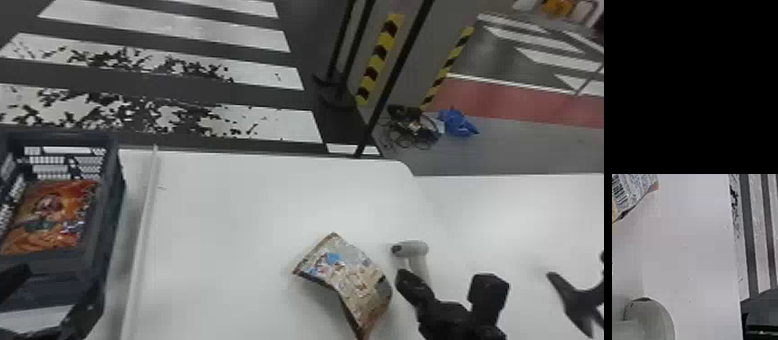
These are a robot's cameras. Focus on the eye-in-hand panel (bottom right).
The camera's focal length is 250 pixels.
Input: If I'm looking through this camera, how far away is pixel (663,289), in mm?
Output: 357 millimetres
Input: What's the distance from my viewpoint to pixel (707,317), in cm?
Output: 45.8 centimetres
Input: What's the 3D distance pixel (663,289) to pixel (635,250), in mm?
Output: 76 millimetres
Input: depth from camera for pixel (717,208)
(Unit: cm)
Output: 53.4 centimetres
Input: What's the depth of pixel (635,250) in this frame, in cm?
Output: 31.7 centimetres
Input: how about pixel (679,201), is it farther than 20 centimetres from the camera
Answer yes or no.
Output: yes
